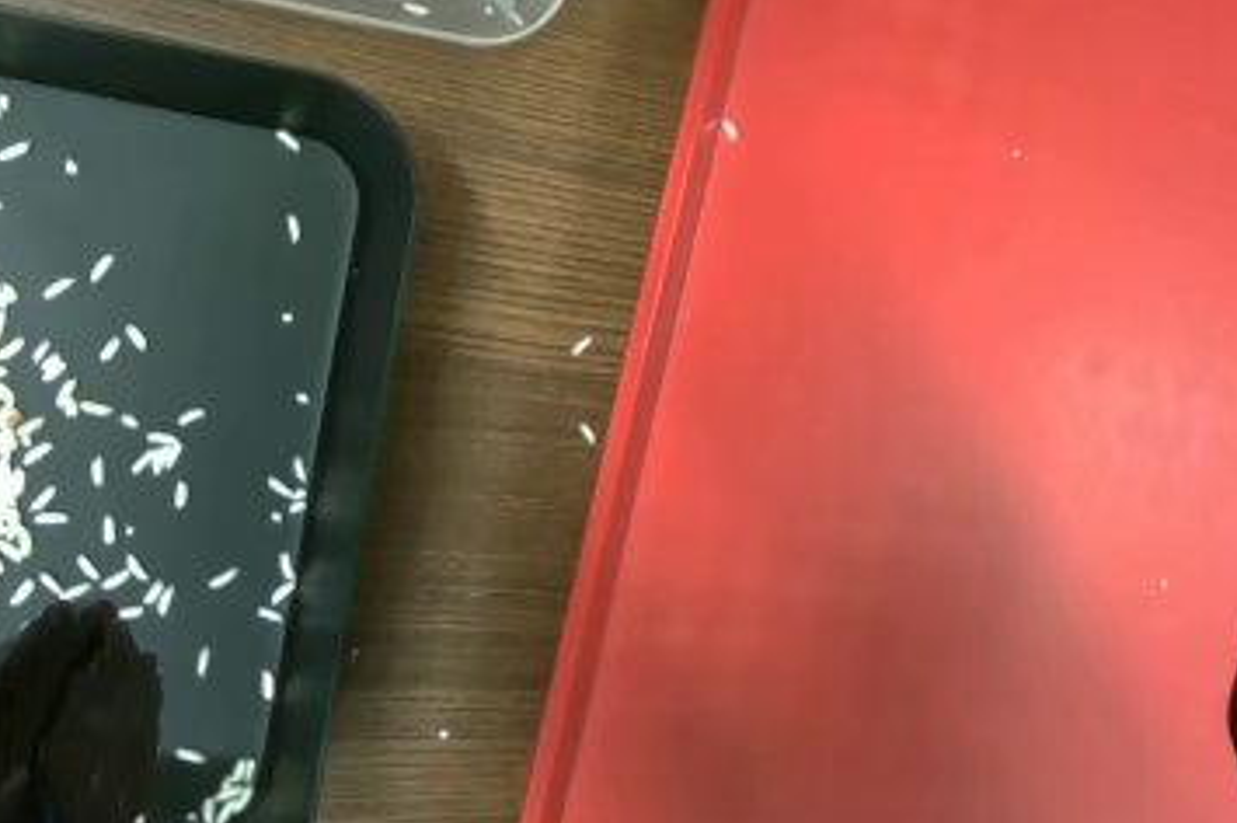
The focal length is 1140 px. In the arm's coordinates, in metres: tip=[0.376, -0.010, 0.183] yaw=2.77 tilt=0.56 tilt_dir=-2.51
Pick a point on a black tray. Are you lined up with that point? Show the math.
Black tray: at (332, 434)
Spot straight below the gripper: (435, 401)
Error right in the picture ≈ -0.024 m
Error up in the picture ≈ -0.007 m
Picture right, in the arm's axes = (cos(yaw), sin(yaw)) = (cos(2.77), sin(2.77)) = (-0.932, 0.363)
Picture up, in the arm's axes = (-sin(yaw), cos(yaw)) = (-0.363, -0.932)
Move = error right × picture right + error up × picture up = -0.024 × (-0.932, 0.363) + (-0.007) × (-0.363, -0.932) = (0.025, -0.002) m
Target = tip + move = (0.376, -0.010) + (0.025, -0.002) = (0.401, -0.012) m
Length of the move = √(0.025² + (-0.002)²) = 0.025 m
Lined up (within 0.02 m)? 0.025 ≥ 0.02, so no
